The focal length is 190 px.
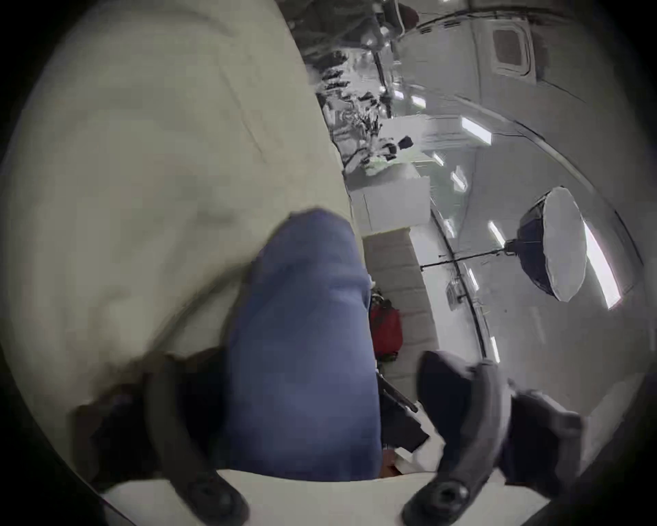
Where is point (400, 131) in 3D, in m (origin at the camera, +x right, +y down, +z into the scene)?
(2.059, -3.826, 4.573)

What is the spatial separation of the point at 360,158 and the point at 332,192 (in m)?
2.734

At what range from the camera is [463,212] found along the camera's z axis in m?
6.879

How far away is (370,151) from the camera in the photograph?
2.570 m

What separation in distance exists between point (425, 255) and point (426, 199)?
4.045 metres

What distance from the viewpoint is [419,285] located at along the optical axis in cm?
105.9

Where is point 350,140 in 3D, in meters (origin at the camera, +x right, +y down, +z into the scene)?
(0.409, -2.342, 3.236)

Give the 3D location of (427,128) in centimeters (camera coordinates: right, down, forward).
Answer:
(290.6, -398.8, 437.4)

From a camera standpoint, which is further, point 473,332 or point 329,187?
point 473,332

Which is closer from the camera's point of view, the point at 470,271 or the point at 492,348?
the point at 492,348

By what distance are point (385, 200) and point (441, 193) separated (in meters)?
5.375

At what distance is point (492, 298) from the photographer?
15.860ft

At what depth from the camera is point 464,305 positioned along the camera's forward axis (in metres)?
5.593

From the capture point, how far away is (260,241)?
0.432 ft

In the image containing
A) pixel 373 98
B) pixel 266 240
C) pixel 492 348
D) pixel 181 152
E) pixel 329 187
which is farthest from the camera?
pixel 492 348

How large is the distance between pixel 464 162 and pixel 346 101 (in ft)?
17.805

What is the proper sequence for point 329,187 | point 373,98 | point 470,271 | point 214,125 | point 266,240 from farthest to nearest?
point 470,271, point 373,98, point 329,187, point 266,240, point 214,125

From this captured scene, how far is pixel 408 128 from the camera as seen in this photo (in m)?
4.490

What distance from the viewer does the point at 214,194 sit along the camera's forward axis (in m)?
0.090

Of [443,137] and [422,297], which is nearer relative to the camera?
[422,297]

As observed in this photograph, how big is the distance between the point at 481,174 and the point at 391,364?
7.230 metres

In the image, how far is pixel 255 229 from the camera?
12.7 cm

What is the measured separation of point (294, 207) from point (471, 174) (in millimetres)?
8357
